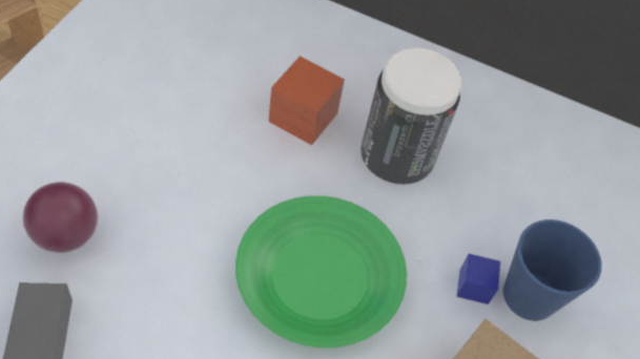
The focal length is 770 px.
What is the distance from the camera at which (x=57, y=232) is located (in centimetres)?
68.9

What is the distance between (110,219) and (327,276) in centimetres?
22.2

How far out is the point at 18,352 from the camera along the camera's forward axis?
2.097 ft

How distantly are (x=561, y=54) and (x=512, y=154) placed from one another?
9.57 inches

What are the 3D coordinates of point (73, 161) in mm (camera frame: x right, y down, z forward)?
(-256, -19, 798)

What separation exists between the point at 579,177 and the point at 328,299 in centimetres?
33.3

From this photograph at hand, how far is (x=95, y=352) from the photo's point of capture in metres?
0.68

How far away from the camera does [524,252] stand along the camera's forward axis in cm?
74.6

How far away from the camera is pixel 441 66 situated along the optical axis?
2.468ft

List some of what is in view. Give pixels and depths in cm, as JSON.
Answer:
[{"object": "block", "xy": [478, 278], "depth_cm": 73.2}, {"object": "cup", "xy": [552, 265], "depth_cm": 75.8}, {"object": "jar", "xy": [410, 115], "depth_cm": 73.4}]

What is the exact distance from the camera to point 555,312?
73.4 cm

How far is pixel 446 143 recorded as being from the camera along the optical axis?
86.8 cm

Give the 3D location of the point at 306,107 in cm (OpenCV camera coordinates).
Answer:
(-1.4, -7.5, 80.3)

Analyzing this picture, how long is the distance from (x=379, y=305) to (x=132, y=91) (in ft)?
1.21

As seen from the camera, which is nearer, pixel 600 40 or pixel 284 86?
pixel 284 86

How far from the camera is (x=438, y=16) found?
1.08m
